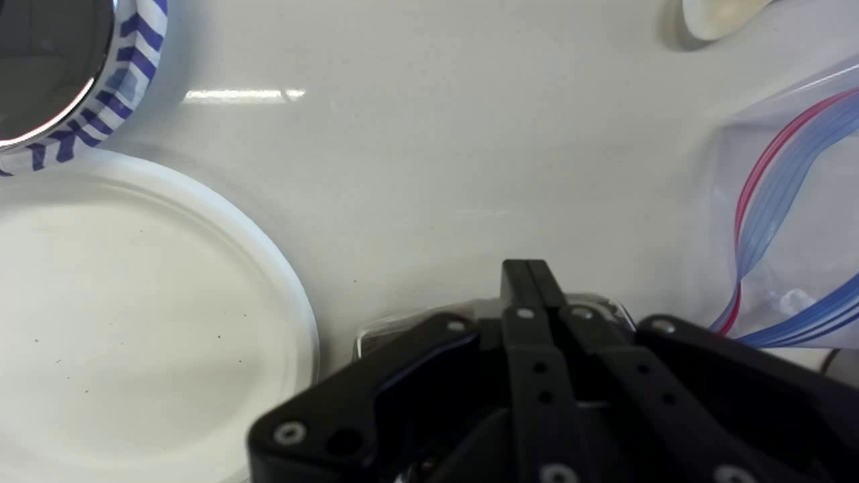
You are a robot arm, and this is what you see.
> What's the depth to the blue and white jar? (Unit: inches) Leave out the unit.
7.2
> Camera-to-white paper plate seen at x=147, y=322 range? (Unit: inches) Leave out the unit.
10.8
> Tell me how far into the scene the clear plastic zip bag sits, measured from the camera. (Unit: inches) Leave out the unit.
9.4
